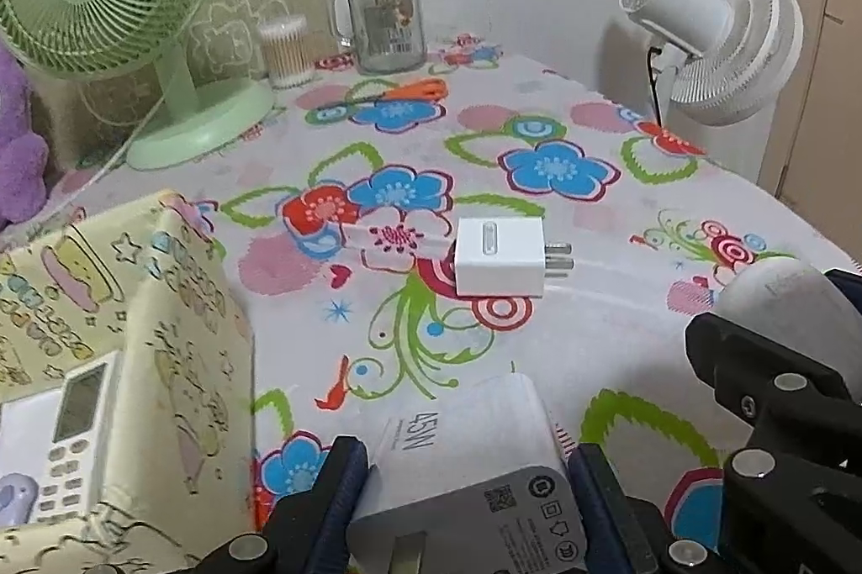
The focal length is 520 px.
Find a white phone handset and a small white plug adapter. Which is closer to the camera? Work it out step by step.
White phone handset: at (66, 445), depth ~ 18.5 cm
Small white plug adapter: at (501, 260), depth ~ 25.2 cm
Depths: 18.5 < 25.2
Answer: white phone handset
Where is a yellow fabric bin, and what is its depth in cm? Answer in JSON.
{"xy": [189, 319], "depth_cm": 17.1}
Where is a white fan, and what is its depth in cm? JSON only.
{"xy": [718, 39], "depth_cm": 61.8}
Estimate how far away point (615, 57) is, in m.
0.810
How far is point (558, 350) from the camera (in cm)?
24.3
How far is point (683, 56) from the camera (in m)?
0.665
